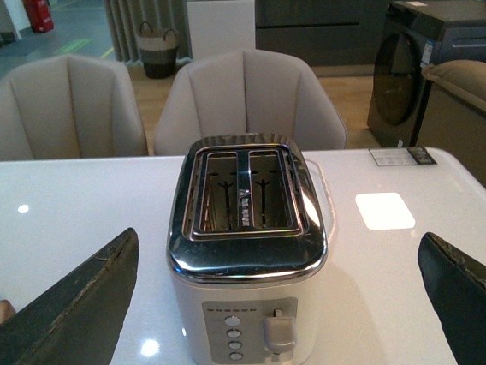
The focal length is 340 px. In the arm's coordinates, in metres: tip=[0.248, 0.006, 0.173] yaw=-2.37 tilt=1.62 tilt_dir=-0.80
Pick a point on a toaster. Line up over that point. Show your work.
Toaster: at (245, 238)
Spot straight below the gripper: below the picture
Gap right in the picture ≈ -0.016 m
Gap up in the picture ≈ 0.167 m
Picture right, in the arm's axes = (cos(yaw), sin(yaw)) = (cos(-2.37), sin(-2.37)) = (-0.717, -0.697)
Picture up, in the arm's axes = (-sin(yaw), cos(yaw)) = (0.697, -0.717)
Move = gap right × picture right + gap up × picture up = -0.016 × (-0.717, -0.697) + 0.167 × (0.697, -0.717) = (0.128, -0.109) m
New position = tip + move = (0.248, 0.006) + (0.128, -0.109) = (0.376, -0.103) m
Distance to move = √(0.128² + (-0.109)²) = 0.168 m
Lined up already (within 0.02 m)? 0.168 ≥ 0.02, so no
